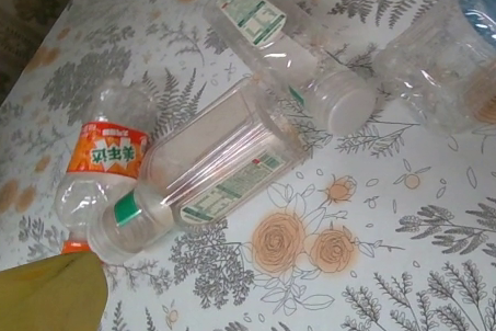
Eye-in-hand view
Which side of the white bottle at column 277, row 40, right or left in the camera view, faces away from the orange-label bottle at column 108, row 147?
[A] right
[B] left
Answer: A
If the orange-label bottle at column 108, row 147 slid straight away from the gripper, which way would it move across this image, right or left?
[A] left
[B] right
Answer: A
